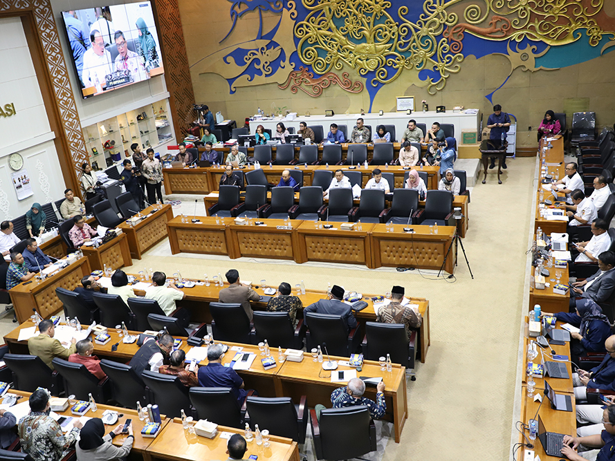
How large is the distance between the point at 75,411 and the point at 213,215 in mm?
6137

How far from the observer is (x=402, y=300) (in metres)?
6.70

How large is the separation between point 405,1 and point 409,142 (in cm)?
447

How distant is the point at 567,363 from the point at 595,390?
0.34 m

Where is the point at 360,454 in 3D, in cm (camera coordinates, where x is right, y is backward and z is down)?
(50, -507, 210)

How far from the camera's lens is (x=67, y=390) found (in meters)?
6.36

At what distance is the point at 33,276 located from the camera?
8.76 metres

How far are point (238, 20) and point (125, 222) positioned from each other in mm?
8362

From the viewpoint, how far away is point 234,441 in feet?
14.8

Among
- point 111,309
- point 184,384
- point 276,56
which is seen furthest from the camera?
point 276,56

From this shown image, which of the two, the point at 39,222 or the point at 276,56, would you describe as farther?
the point at 276,56

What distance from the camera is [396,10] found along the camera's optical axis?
14351 mm

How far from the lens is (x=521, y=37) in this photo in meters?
13.6

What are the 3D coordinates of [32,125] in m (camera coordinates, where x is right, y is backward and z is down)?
(-6.16, -12.01, -2.36)

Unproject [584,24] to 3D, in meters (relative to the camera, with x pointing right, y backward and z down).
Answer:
(6.61, -13.03, -4.92)

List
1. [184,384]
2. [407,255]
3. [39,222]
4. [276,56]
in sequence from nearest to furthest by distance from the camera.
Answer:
1. [184,384]
2. [407,255]
3. [39,222]
4. [276,56]

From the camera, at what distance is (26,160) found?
39.0 feet

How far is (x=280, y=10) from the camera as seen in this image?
50.9 ft

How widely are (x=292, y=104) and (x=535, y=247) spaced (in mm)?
10370

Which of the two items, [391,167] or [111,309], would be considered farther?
[391,167]

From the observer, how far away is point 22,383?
6.52 meters

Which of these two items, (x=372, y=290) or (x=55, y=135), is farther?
(x=55, y=135)

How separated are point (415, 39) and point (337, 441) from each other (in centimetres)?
1203
